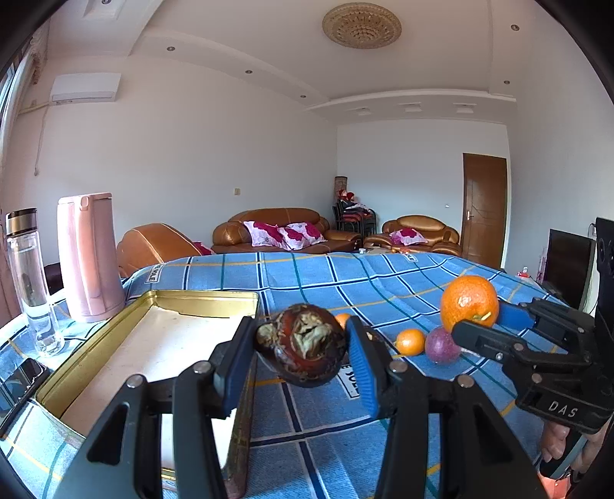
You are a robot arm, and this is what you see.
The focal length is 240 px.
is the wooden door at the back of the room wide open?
no, the door looks shut.
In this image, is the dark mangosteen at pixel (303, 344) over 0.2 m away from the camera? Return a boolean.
false
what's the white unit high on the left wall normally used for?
cooling or heating the room
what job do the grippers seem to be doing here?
picking up fruit from the table
